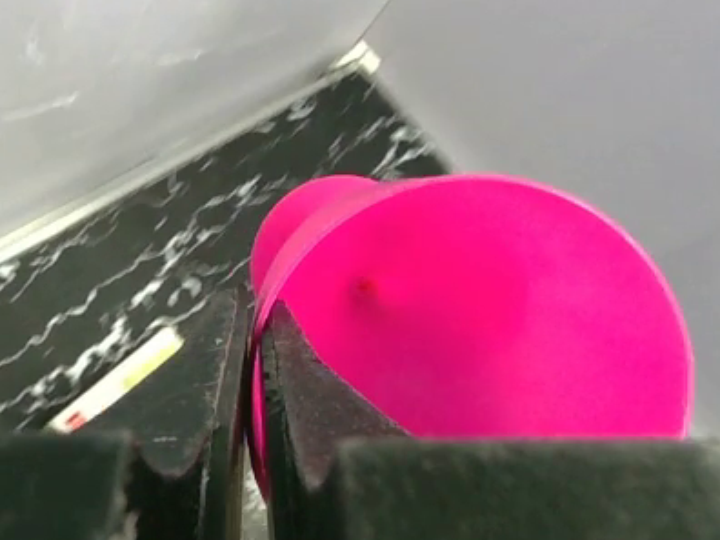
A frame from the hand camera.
A straight line from the surface at (197,110) to the surface at (24,215) would be 19 centimetres long.
distance from the surface at (531,26) to the surface at (397,73) is roughly 17 centimetres
Seen from the camera, of the surface at (197,110) and the surface at (364,111) the further one is the surface at (364,111).
The surface at (24,215) lies at roughly 53 centimetres from the camera.
Straight-line distance, the surface at (204,108) to the surface at (364,111): 22 centimetres.
The extra depth of the surface at (348,46) over the surface at (204,108) is 17 centimetres.
The scene depth at the surface at (531,26) is 72 centimetres.
The surface at (397,73) is at a depth of 83 centimetres.
